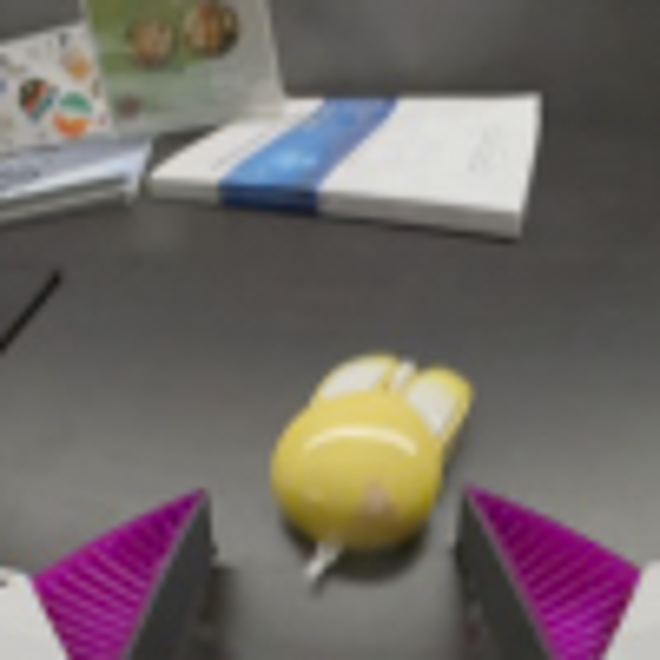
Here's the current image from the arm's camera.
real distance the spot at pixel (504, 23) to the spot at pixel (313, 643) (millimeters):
609
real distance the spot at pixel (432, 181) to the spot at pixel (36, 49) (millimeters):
547
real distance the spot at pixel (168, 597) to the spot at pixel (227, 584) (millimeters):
78
